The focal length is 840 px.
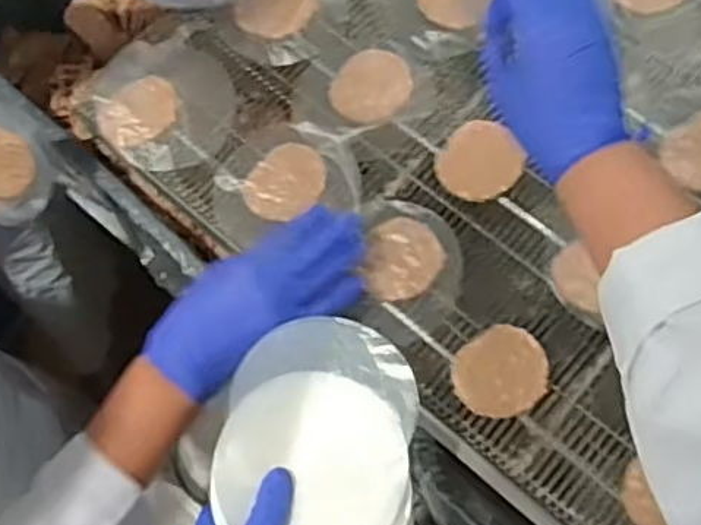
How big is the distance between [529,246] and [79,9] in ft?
2.139

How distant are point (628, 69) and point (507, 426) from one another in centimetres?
31.9

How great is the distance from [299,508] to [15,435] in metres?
0.457

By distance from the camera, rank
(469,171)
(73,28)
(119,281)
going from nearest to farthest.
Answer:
(469,171)
(73,28)
(119,281)

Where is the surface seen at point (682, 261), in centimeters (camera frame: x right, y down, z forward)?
(17.7, -0.1, 44.4)

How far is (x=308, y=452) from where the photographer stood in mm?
541

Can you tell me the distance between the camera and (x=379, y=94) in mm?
715

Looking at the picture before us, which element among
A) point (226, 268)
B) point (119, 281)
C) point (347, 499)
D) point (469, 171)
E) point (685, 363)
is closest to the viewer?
point (685, 363)

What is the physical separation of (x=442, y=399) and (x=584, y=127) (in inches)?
9.02

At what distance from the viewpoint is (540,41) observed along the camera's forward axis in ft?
1.776

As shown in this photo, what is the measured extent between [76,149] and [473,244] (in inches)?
16.99

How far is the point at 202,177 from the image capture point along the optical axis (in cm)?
70.9

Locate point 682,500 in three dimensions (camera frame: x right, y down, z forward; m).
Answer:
(0.163, 0.117, 0.409)

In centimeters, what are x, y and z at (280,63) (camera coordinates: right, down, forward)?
(-6.3, -17.8, 74.6)

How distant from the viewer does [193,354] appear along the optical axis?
58.3 centimetres

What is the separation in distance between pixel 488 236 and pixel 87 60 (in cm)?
58.1

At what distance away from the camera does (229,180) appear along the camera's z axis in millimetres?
705

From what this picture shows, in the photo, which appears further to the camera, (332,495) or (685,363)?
(332,495)

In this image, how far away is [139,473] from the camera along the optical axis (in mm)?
573

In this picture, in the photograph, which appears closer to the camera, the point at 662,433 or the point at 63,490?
the point at 662,433

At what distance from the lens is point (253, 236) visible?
2.270 feet

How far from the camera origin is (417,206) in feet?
2.242
